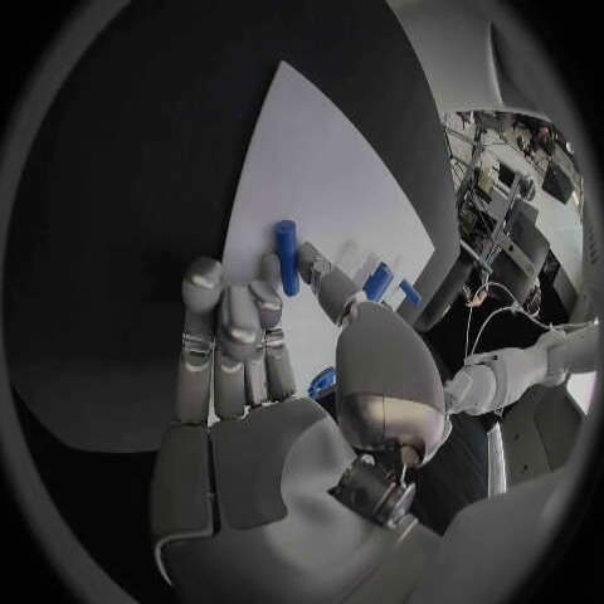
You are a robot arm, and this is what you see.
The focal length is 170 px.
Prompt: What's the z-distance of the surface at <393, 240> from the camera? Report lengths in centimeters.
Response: 18.0 centimetres

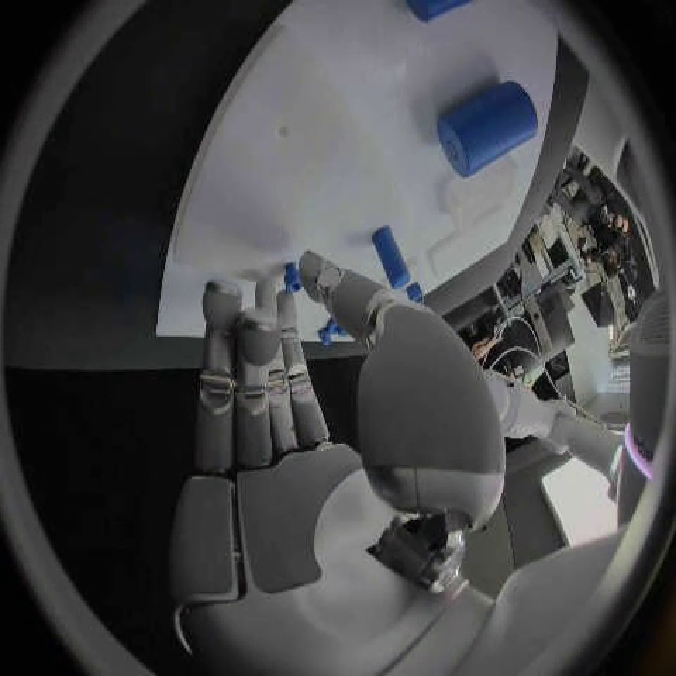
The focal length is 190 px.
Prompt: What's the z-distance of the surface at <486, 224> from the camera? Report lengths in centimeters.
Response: 18.6 centimetres

